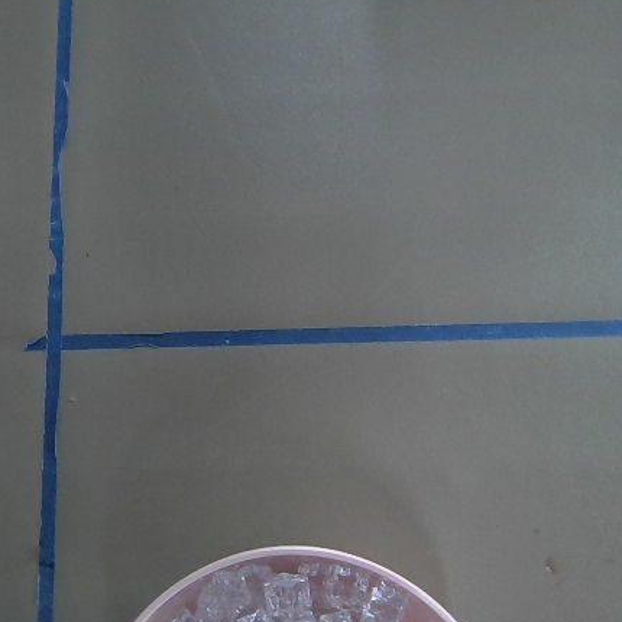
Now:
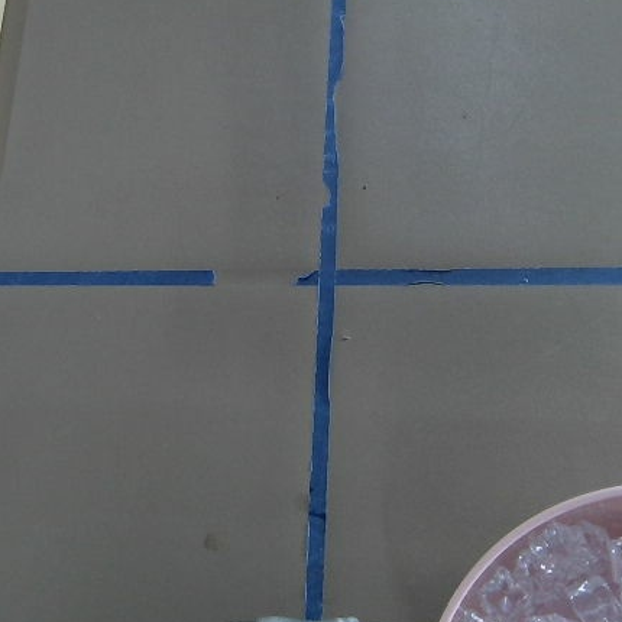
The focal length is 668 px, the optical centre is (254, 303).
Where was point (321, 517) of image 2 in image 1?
[50, 566]
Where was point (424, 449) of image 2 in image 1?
[140, 498]
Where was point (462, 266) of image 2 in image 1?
[173, 330]
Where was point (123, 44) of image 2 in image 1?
out of view
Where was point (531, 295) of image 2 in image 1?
[231, 355]
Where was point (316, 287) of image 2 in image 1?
[43, 352]
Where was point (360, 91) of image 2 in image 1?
[84, 160]
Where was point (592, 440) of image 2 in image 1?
[278, 482]
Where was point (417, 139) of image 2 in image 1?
[135, 209]
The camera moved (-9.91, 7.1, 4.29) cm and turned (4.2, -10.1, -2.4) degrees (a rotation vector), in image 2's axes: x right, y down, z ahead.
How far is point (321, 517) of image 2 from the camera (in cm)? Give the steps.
In image 1: (50, 566)
Lens distortion: small
Corrected for the turn = (50, 566) rotated by (-4.2, 10.1, 2.4) degrees = (158, 606)
Disparity in x = 158 - 321 = -163 px
Pixels from centre = 158 - 254 = -96 px
Depth = (focal length · move right - pixels from centre · move ahead) / disparity = (668 · (-9.91) - (-96) · 4.29) / (-163) = (-6619.88 - (-411.84)) / (-163) = -6208.04 / (-163) = 38.1 cm
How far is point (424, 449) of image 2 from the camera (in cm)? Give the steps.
In image 1: (140, 498)
Lens distortion: small
Corrected for the turn = (140, 498) rotated by (-4.2, 10.1, 2.4) degrees = (248, 546)
Disparity in x = 248 - 424 = -176 px
Pixels from centre = 248 - 254 = -6 px
Depth = (focal length · move right - pixels from centre · move ahead) / disparity = (668 · (-9.91) - (-6) · 4.29) / (-176) = (-6619.88 - (-25.74)) / (-176) = -6594.14 / (-176) = 37.5 cm
